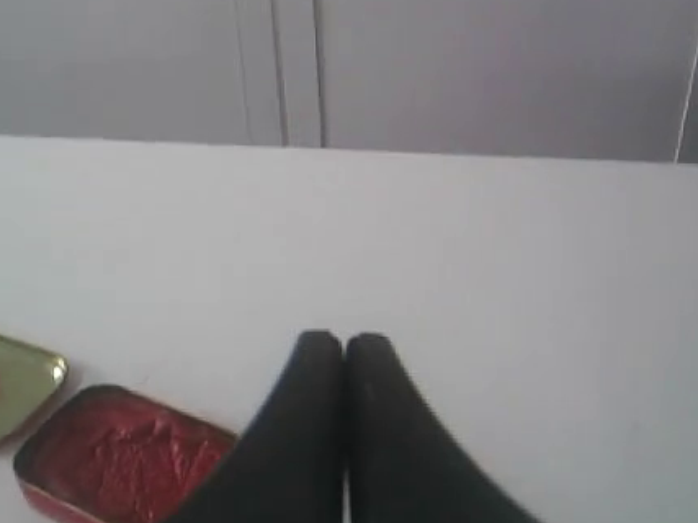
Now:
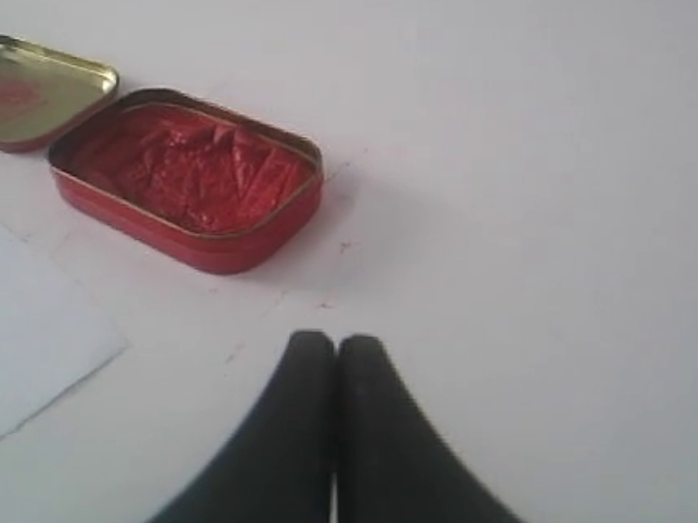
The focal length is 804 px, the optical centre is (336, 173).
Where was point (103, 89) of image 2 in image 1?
[55, 377]
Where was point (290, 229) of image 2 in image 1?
hidden
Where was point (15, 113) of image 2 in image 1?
out of view
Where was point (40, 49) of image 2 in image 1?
out of view
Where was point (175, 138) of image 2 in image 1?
[121, 432]
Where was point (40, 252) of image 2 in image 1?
out of view
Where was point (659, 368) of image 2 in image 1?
out of view
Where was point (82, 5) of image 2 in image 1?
[29, 282]
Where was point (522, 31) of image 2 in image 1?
[405, 292]
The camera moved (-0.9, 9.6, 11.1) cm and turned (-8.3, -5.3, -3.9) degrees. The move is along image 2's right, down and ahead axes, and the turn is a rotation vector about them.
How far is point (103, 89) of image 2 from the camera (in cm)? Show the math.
Match in image 1: (55, 377)
Lens distortion: small
Without the rotation = (55, 377) rotated by (8.3, 5.3, 3.9) degrees = (133, 237)
Shift in y = 237 - 89 = 148 px
Pixels from centre = 237 - 173 = 64 px
Depth = (focal length · move down - pixels from centre · move ahead) / shift = (804 · 9.6 - 64 · 11.1) / 148 = (7718.4 - 710.4) / 148 = 7008 / 148 = 47.4 cm
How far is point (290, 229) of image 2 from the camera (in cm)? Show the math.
Match in image 1: hidden, so can't triangulate
Depth by eye ≈ 36.6 cm
